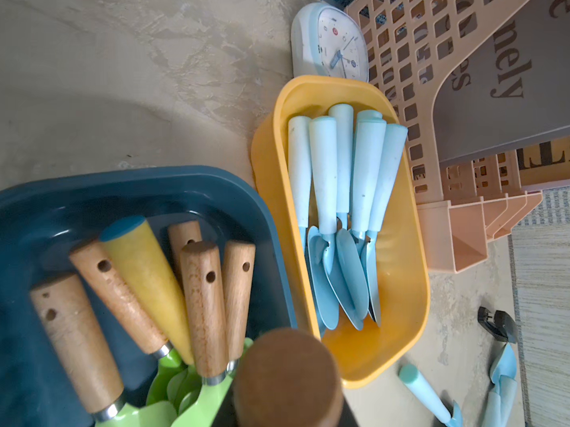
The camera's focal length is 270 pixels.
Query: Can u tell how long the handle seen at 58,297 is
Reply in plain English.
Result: Maybe 0.079 m.
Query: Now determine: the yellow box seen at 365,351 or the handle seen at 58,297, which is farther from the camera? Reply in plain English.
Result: The yellow box, I'd say.
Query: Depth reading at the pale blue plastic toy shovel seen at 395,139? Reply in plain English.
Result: That's 0.261 m.
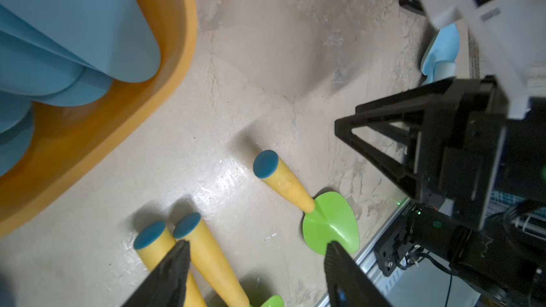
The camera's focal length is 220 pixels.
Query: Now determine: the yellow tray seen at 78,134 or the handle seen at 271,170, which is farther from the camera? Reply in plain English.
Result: The handle, I'd say.
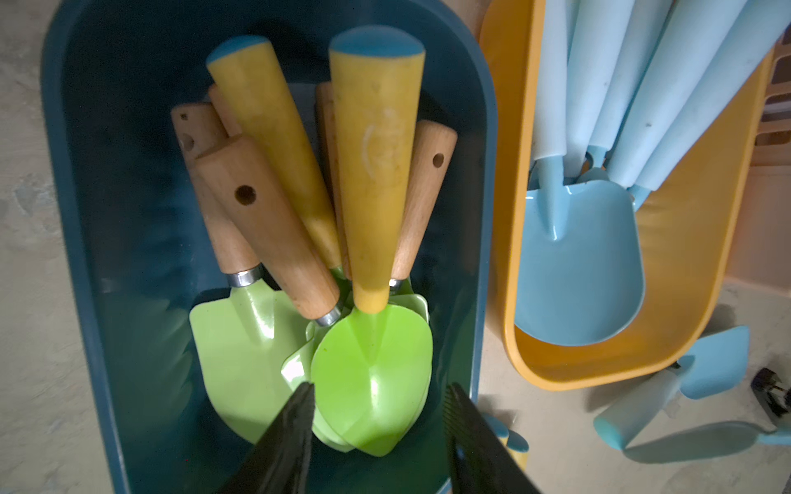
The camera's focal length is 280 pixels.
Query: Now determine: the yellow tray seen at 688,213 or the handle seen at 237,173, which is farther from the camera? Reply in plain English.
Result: The yellow tray, I'd say.
